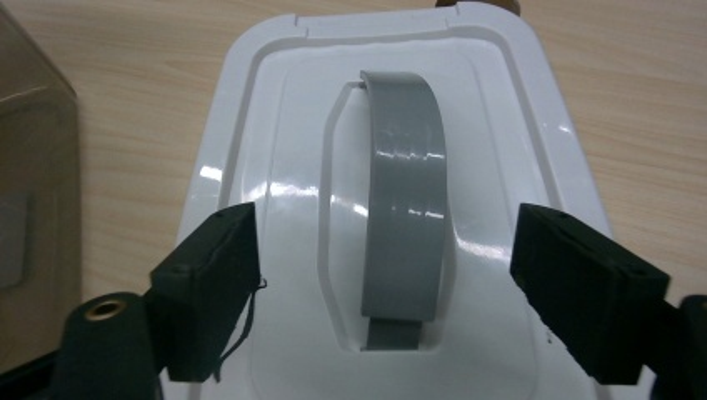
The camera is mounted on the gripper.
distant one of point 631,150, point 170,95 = point 170,95
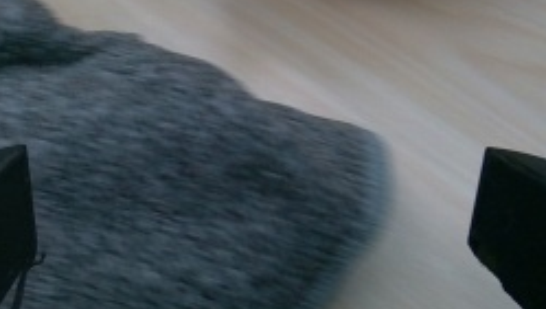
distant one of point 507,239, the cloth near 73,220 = the cloth near 73,220
